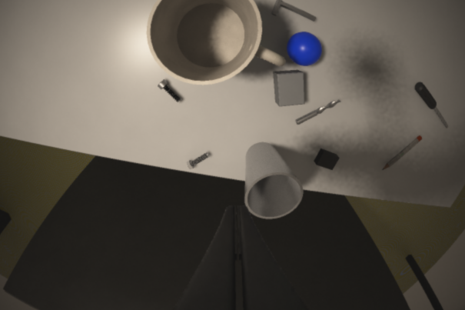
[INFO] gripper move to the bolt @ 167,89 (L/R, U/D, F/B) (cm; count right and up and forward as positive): -8, 3, 18
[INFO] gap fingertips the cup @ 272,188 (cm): 18
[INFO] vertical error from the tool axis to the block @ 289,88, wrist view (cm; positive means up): 3
